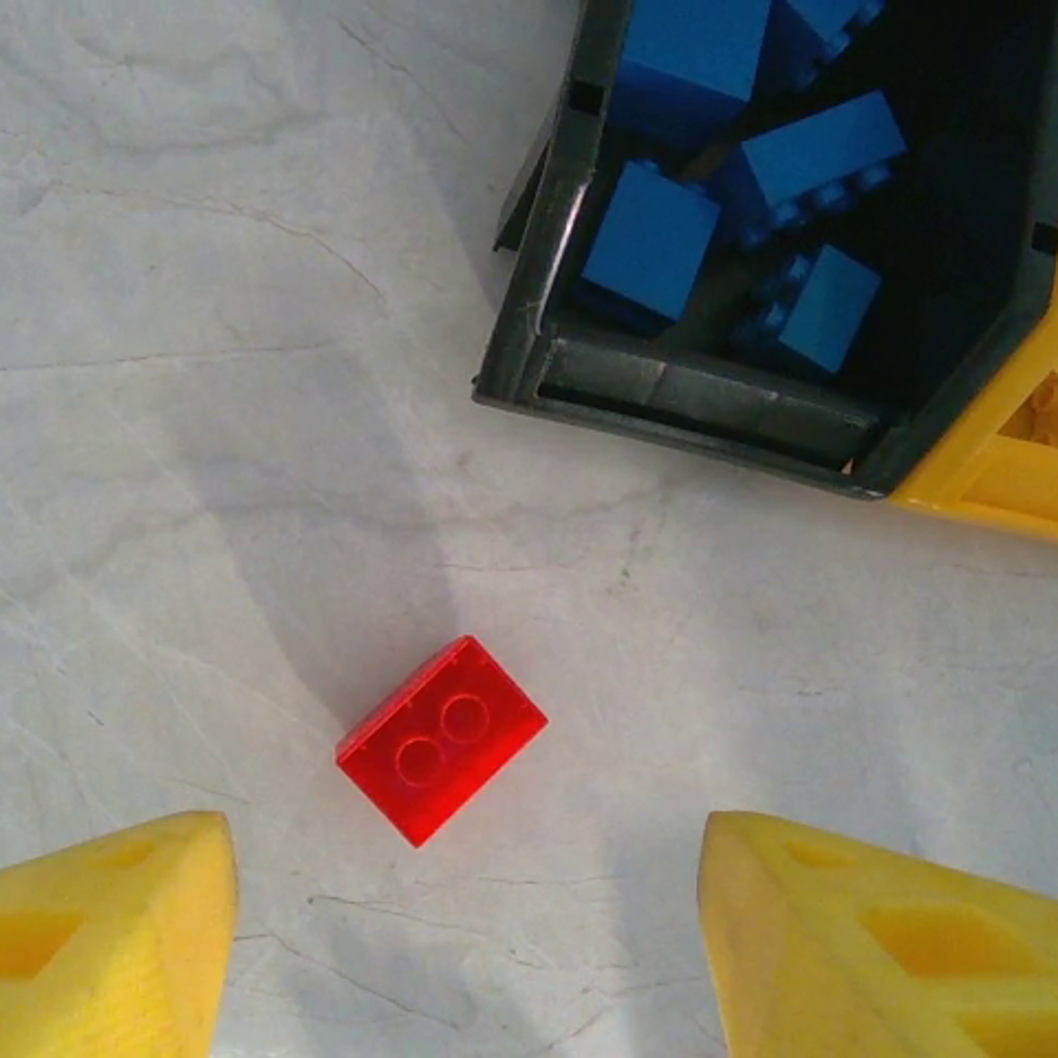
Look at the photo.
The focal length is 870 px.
the red lego at [441, 737] estimated length - 0.047 m
the blue brick at [657, 230] width - 0.031 m
the red lego at [441, 737] measured width - 0.033 m
